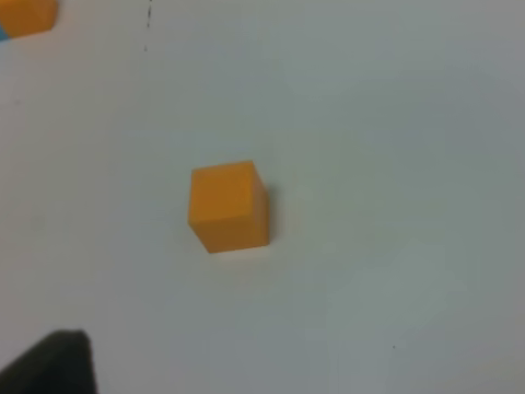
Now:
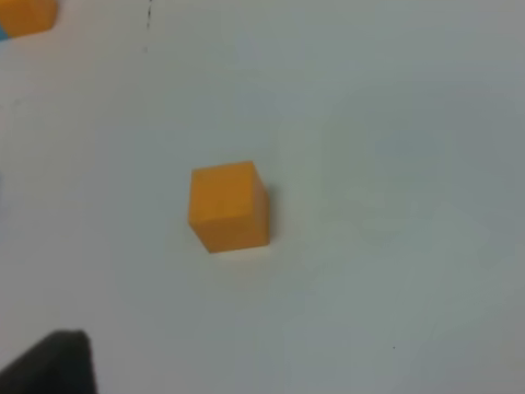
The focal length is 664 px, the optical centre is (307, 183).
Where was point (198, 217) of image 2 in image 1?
[198, 217]
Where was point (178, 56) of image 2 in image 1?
[178, 56]
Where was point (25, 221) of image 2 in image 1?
[24, 221]
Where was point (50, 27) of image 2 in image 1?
[50, 28]
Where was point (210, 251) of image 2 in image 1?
[210, 251]
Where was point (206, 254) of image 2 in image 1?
[205, 254]
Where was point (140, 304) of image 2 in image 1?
[139, 305]
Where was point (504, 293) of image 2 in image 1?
[505, 293]
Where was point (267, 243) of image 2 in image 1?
[267, 243]
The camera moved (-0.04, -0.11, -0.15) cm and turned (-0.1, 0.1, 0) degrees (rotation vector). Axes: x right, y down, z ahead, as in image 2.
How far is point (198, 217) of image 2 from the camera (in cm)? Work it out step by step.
In image 1: (198, 217)
Lens distortion: small
Corrected for the turn = (198, 217) rotated by (0.1, -0.1, 0) degrees = (197, 216)
Parallax in x = 197 − 198 = -1 px, too small to triangulate
Depth by eye ≈ 34.6 cm
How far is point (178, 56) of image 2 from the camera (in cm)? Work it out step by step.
In image 1: (178, 56)
Lens distortion: small
Corrected for the turn = (178, 56) rotated by (0.1, -0.1, 0) degrees = (177, 55)
Parallax in x = 177 − 178 = -1 px, too small to triangulate
Depth by eye ≈ 47.9 cm
